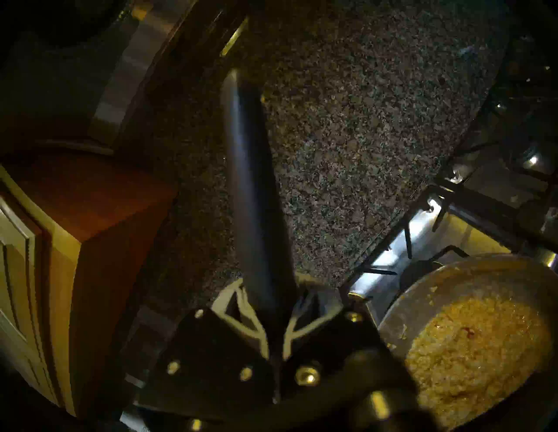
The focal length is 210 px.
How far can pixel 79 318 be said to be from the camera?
0.293m

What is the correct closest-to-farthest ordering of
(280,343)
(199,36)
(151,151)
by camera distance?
(280,343) → (199,36) → (151,151)

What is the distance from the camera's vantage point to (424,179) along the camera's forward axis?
0.465 meters

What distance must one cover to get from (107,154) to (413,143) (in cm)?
65.5

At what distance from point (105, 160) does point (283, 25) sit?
0.444 meters

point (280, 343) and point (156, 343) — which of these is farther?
point (156, 343)

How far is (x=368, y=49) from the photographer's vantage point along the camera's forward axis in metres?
0.380

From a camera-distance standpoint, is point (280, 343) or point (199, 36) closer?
point (280, 343)

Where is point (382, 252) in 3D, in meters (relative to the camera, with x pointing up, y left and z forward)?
(-0.080, -0.226, 0.434)

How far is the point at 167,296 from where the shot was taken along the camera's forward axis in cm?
57.4

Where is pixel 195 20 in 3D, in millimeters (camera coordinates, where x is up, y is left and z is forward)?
(366, 150, 334)

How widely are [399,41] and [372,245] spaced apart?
0.466m

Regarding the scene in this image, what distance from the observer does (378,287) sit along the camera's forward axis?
401mm

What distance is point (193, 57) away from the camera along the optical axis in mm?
382

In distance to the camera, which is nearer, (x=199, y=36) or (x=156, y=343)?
(x=199, y=36)

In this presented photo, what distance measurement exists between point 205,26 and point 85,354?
0.789 metres

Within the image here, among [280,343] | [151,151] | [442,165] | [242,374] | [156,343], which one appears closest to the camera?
[242,374]

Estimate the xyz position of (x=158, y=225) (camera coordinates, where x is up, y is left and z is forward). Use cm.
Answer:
(-2.5, 27.6, 48.7)

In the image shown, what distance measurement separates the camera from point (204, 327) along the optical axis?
7.1 centimetres

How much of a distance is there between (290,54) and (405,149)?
0.317 metres

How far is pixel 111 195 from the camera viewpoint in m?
0.313

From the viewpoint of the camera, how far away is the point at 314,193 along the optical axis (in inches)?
18.83

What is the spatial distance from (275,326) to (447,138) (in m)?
0.576
